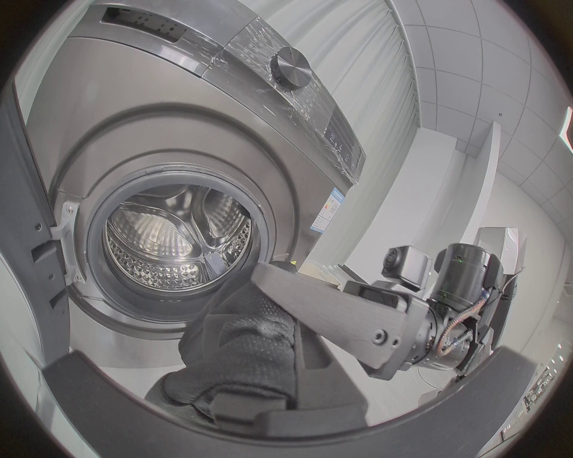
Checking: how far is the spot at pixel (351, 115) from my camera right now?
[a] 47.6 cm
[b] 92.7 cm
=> b
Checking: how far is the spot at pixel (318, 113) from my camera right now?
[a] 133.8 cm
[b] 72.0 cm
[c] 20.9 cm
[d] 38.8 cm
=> c
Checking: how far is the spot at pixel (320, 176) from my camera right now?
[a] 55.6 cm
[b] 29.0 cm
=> b
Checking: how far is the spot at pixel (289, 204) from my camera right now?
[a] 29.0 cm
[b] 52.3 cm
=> a
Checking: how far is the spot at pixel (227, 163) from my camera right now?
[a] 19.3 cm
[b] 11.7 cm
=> a
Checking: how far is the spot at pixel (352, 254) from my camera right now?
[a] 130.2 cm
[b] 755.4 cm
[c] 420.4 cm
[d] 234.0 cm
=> d
